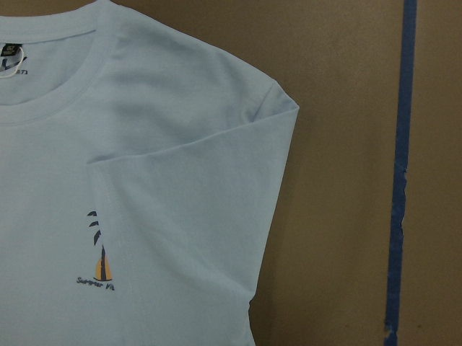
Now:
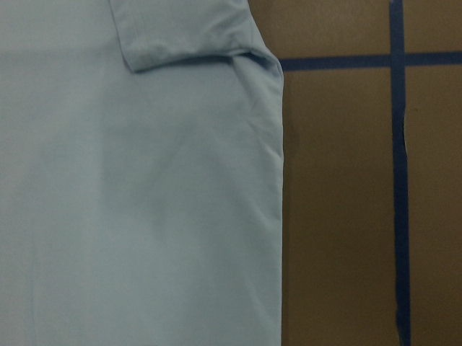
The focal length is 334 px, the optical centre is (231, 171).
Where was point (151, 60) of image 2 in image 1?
out of view
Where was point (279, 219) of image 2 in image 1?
out of view
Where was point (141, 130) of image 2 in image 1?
out of view
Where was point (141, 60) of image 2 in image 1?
out of view
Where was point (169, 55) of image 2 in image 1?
out of view
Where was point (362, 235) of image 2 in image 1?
out of view
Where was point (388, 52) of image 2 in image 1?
out of view
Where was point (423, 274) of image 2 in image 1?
out of view
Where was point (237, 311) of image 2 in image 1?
out of view
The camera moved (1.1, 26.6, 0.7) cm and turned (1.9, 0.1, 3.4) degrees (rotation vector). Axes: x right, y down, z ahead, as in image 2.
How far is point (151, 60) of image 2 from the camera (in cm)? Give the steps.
Match in image 1: out of view, so can't triangulate
Depth by eye ≈ 26.2 cm
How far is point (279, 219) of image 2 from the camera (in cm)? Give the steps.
Match in image 1: out of view, so can't triangulate
Depth by eye ≈ 24.7 cm
